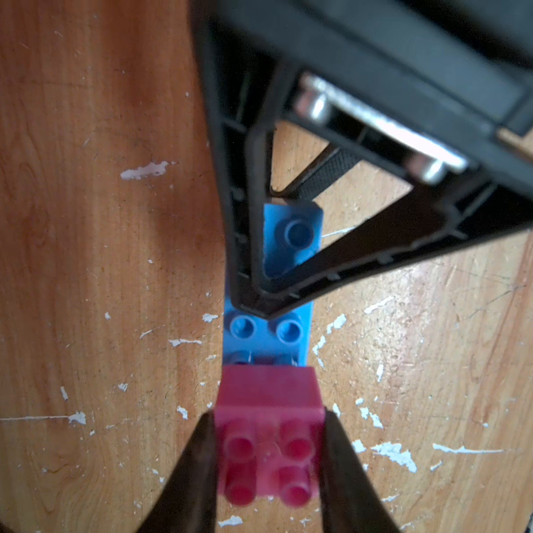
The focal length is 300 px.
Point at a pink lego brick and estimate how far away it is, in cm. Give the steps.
Location: (269, 409)
Opposite edges: (216, 434), (322, 437)
Span in the image = √((322 − 216)² + (437 − 434)²) = 106 px
Real span ≈ 3.0 cm
Depth = focal length × real span ÷ span in the image = 300 × 3.0 ÷ 106 = 8.5 cm
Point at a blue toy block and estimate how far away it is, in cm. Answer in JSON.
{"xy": [260, 341], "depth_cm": 10.3}
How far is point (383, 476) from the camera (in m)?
0.222
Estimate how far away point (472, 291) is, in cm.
18.5
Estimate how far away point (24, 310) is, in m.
0.195
